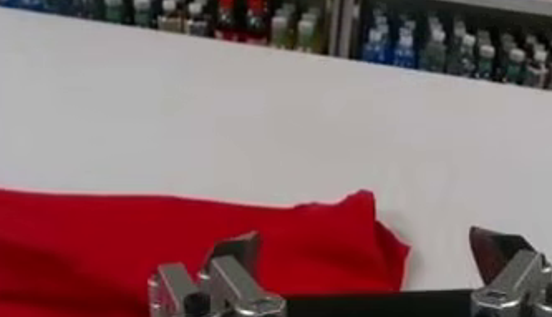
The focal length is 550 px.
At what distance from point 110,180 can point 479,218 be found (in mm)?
261

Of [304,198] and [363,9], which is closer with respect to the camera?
[304,198]

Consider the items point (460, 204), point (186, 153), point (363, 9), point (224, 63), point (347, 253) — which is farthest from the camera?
point (363, 9)

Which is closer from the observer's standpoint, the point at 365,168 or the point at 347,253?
the point at 347,253

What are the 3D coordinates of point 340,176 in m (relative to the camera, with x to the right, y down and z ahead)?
(0.050, 0.014, 0.419)

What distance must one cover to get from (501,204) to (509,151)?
88 millimetres

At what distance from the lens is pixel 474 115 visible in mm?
522

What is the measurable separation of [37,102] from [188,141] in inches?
5.49

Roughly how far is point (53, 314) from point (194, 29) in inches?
49.28

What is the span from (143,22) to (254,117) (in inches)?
43.84

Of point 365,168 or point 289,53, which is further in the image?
point 289,53

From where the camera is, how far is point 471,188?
41.0 centimetres

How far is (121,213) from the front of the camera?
36.6 cm

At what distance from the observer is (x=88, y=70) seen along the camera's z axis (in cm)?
55.8

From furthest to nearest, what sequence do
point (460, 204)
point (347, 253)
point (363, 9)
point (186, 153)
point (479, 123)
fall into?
point (363, 9) > point (479, 123) > point (186, 153) > point (460, 204) > point (347, 253)

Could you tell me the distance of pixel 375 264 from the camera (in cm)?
32.4

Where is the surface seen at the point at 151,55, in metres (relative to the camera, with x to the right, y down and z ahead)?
(-0.124, -0.106, 0.600)

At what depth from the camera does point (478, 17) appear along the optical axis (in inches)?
60.41

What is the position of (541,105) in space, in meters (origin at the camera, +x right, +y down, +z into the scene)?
(0.284, -0.057, 0.550)

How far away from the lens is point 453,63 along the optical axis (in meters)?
1.40

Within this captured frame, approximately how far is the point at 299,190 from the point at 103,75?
25.2 centimetres

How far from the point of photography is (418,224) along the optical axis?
370mm

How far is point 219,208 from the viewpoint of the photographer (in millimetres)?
373
